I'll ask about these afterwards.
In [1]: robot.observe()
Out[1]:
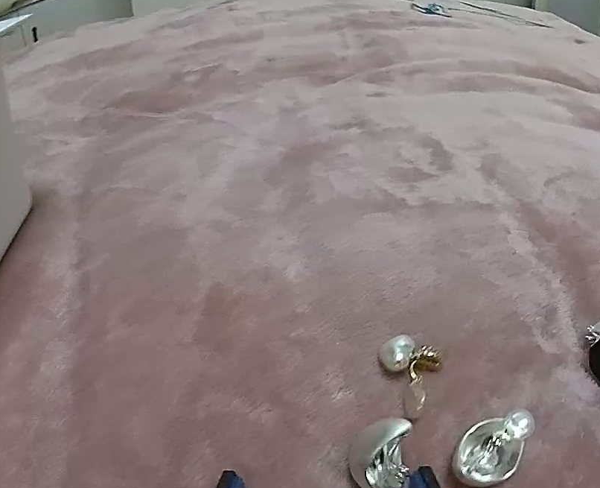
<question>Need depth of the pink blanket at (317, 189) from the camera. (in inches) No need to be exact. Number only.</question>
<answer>8</answer>
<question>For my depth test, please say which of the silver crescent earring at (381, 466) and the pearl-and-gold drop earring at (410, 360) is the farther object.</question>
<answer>pearl-and-gold drop earring</answer>
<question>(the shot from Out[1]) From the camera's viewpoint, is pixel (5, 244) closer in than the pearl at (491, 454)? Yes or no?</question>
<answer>No</answer>
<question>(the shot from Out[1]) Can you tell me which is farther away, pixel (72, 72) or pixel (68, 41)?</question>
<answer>pixel (68, 41)</answer>
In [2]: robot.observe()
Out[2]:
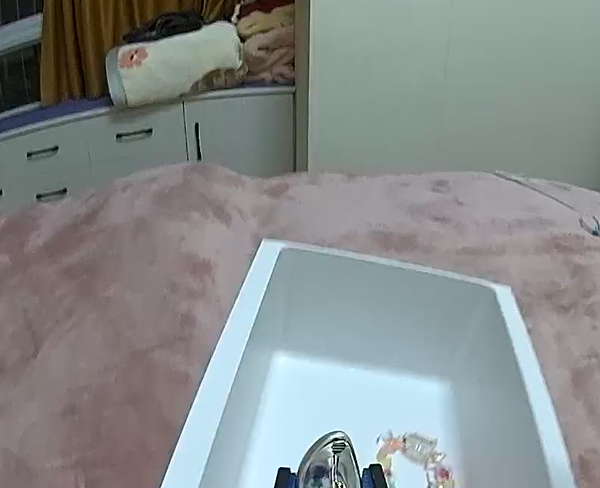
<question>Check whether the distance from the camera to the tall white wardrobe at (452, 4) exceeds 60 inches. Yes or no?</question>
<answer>No</answer>
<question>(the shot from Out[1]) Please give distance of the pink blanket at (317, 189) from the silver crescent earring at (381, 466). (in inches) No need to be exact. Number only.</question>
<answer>5</answer>
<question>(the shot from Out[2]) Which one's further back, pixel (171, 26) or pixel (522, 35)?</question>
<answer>pixel (171, 26)</answer>
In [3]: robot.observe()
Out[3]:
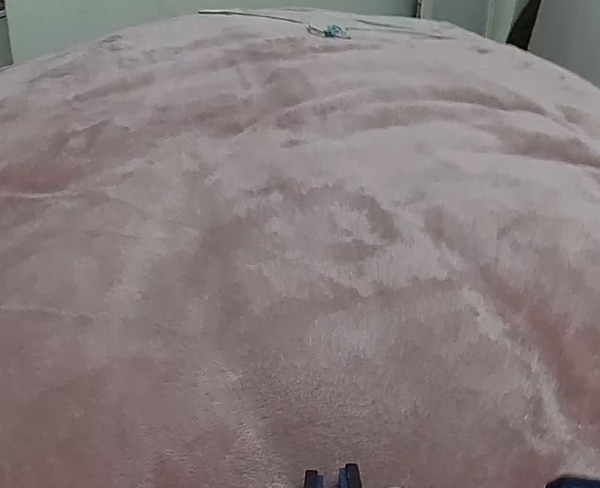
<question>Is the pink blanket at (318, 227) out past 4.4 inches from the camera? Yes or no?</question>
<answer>Yes</answer>
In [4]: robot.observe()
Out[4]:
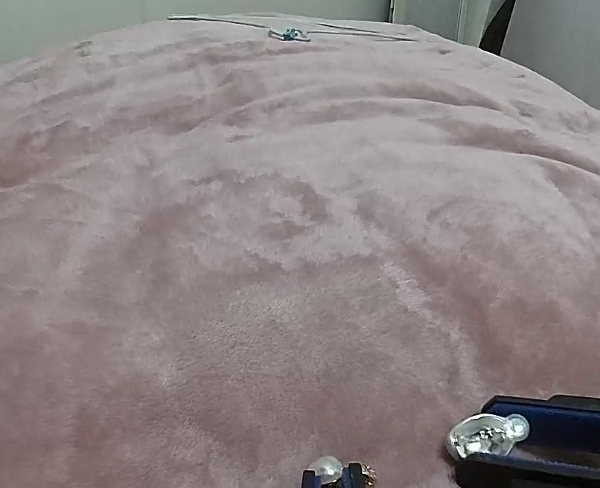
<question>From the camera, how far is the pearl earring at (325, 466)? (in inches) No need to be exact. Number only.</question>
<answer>5</answer>
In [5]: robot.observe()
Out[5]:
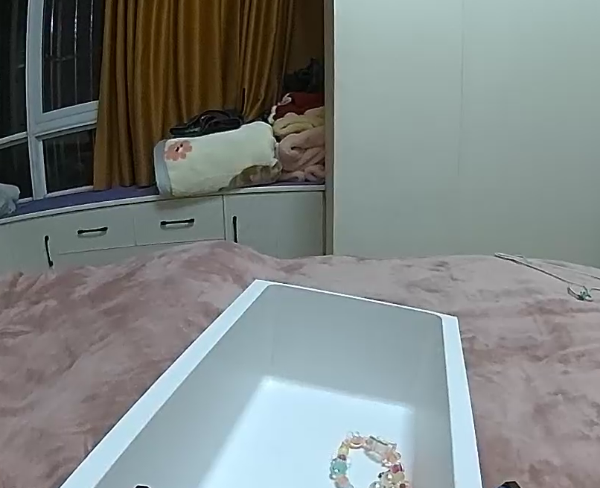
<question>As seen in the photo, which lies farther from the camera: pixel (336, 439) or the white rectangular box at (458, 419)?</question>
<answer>pixel (336, 439)</answer>
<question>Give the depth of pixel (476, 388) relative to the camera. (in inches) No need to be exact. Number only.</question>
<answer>17</answer>
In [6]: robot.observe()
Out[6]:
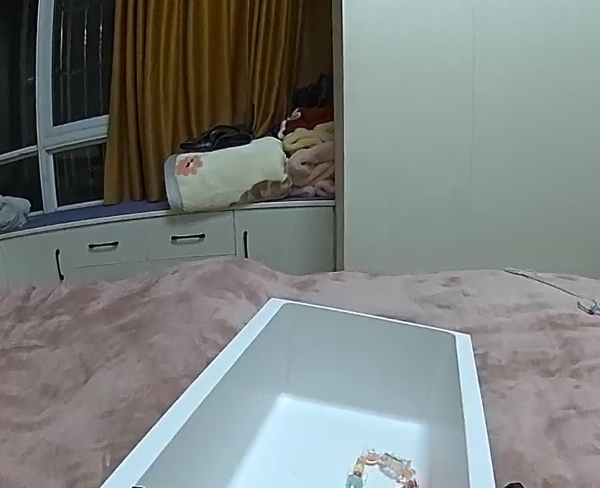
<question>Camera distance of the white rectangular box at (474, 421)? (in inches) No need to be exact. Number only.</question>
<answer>10</answer>
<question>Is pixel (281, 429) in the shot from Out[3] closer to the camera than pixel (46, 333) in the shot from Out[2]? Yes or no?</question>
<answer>Yes</answer>
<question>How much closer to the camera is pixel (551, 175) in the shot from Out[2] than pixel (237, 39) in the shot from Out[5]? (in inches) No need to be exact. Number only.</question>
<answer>22</answer>
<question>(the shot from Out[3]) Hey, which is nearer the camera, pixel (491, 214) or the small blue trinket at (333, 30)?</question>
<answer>pixel (491, 214)</answer>
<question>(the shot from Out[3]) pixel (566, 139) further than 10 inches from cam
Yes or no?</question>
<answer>Yes</answer>
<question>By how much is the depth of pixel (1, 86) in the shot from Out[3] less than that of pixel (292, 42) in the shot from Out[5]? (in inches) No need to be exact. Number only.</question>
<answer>65</answer>
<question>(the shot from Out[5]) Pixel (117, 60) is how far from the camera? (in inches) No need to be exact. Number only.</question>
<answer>78</answer>
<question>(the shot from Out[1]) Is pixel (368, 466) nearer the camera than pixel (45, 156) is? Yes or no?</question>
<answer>Yes</answer>
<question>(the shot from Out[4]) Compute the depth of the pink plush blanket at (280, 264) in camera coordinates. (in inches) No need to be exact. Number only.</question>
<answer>7</answer>
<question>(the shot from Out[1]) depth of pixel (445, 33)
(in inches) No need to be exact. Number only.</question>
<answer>16</answer>
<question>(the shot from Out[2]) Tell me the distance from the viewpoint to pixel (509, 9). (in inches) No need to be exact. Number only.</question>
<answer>46</answer>
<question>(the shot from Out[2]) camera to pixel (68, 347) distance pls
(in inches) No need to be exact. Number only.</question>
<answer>13</answer>
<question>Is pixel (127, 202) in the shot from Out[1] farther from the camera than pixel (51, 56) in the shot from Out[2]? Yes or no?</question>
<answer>No</answer>
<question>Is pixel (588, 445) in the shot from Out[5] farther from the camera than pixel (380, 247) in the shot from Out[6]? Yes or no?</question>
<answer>No</answer>
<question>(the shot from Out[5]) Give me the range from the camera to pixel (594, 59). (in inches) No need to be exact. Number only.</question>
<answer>52</answer>
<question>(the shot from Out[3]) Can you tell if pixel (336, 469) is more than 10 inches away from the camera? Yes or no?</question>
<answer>No</answer>
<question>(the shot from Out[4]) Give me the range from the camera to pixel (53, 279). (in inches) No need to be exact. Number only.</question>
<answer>7</answer>
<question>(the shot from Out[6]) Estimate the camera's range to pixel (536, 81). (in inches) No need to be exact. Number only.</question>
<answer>52</answer>
